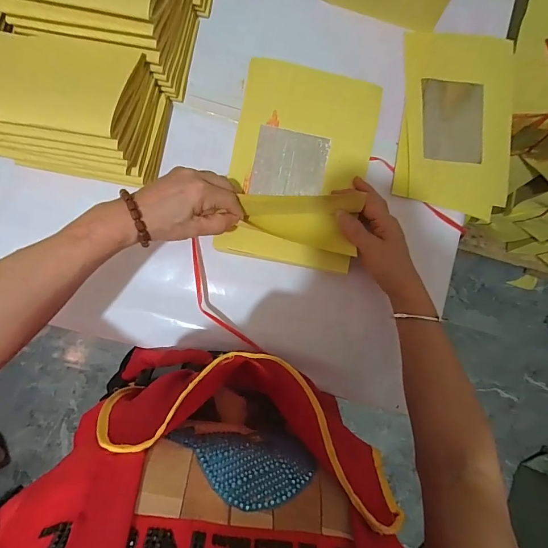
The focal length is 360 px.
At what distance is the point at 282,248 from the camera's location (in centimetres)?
41.8

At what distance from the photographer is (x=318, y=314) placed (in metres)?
0.468

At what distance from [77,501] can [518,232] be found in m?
1.426

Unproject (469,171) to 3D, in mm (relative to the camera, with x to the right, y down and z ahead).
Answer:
(265, -138, 482)

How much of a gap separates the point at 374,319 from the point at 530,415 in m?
1.397

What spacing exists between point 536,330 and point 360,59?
141.0 centimetres

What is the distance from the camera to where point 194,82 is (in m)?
0.526

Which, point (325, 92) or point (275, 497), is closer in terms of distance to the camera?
point (275, 497)

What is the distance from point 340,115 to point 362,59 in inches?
5.35

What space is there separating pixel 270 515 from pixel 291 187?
32.9 cm

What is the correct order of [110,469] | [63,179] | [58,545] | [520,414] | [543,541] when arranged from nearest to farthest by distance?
[58,545], [110,469], [63,179], [543,541], [520,414]

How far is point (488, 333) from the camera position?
1.424m

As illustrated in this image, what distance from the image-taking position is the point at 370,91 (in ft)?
1.380

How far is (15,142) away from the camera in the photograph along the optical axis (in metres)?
0.385

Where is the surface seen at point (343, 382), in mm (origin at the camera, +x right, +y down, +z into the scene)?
(89, 138, 455)

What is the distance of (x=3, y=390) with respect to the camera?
128.5cm

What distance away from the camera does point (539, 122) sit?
63.8 centimetres

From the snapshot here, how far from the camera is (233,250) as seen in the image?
412 mm

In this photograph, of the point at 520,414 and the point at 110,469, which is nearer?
the point at 110,469

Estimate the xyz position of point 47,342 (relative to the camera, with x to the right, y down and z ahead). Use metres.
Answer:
(-0.813, 0.246, 1.279)

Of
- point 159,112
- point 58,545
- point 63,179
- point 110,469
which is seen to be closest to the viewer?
point 58,545

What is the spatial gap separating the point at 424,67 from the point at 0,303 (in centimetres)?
54.4

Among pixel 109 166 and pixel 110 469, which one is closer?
pixel 110 469
